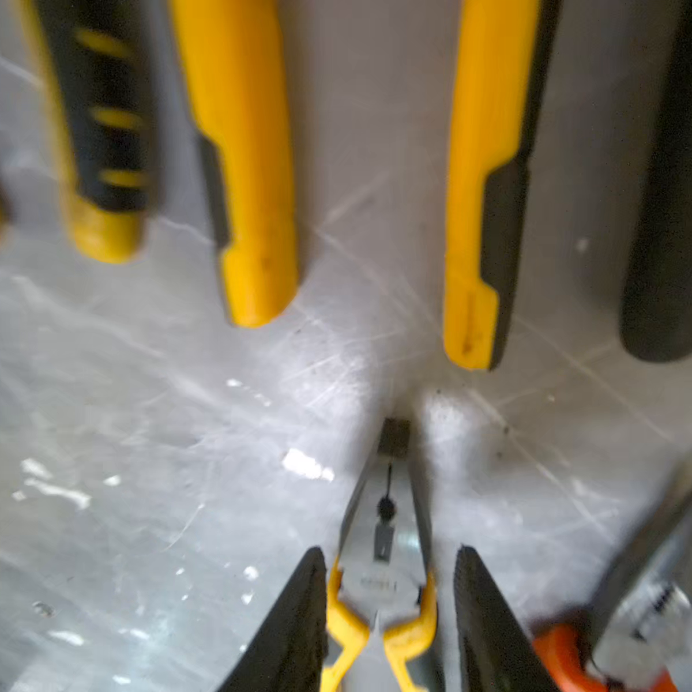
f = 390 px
Up or down, and how much, to bring the fingers in line with the pliers at (379, 580) in the wrist camera picture, in mm? Use signs: + is up.
=> -10
